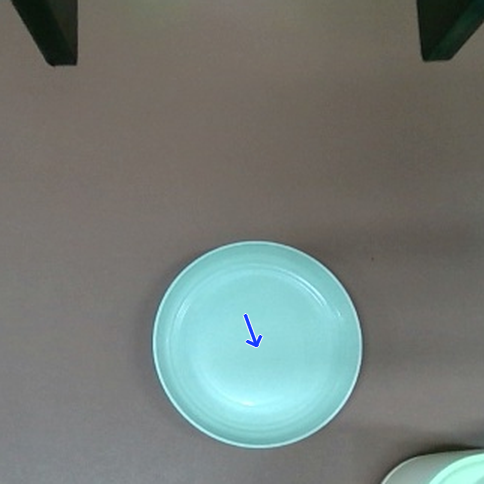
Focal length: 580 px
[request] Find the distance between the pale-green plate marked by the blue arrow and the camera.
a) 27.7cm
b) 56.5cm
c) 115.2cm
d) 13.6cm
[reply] b
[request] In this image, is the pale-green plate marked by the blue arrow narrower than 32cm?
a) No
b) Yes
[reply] b
